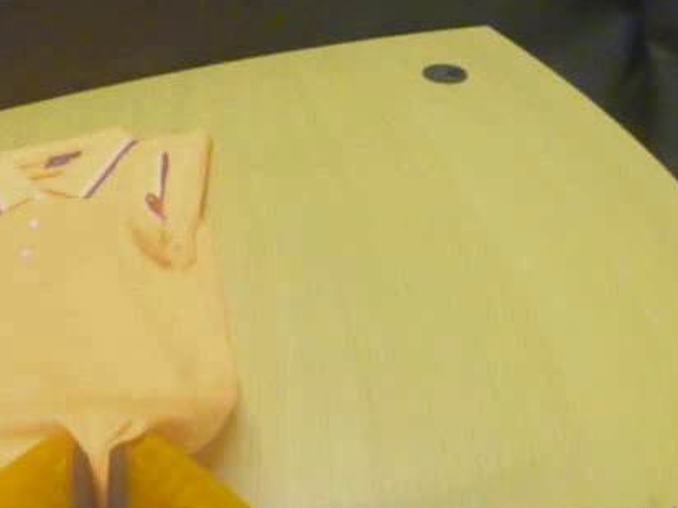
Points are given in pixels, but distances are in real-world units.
The straight-line distance between pixel <427, 147> and pixel <214, 444> is 35.1 centimeters.
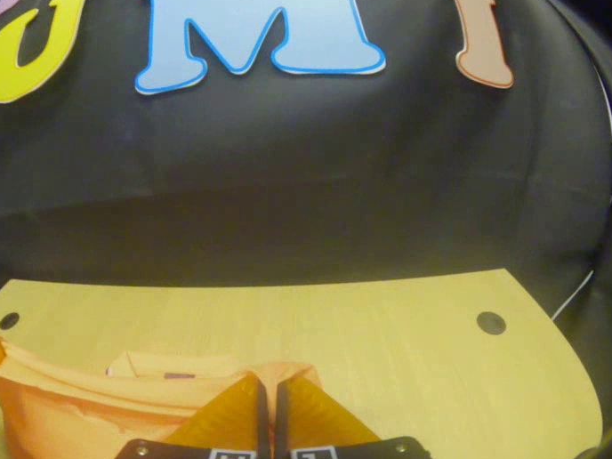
The straight-line distance between pixel <420, 334> and pixel <256, 123> is 39.0 centimeters.
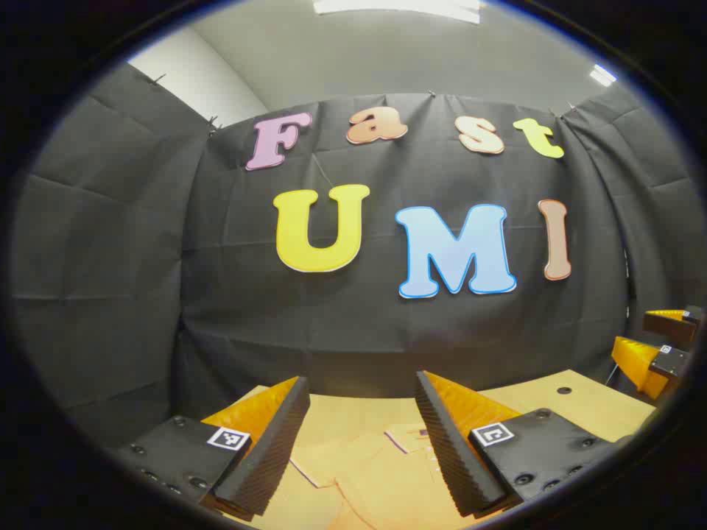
The straight-line distance between pixel <412, 99> and pixel <476, 188> is 50.6 centimeters.
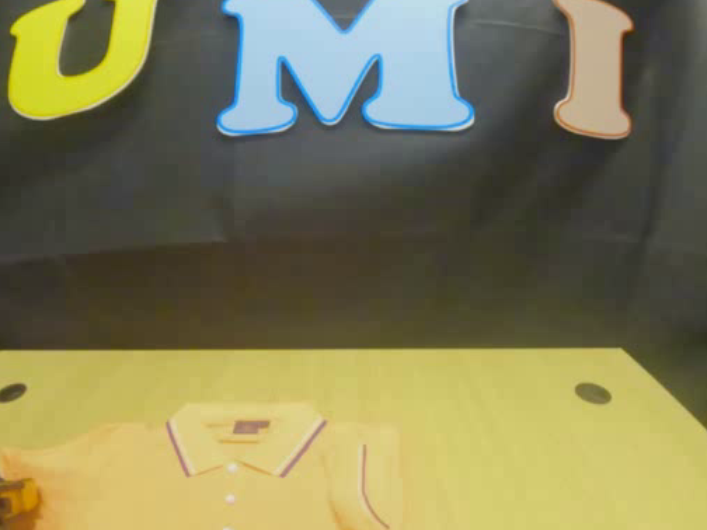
The straight-line distance between pixel <167, 100> and pixel <197, 91> is 4.5 centimeters.
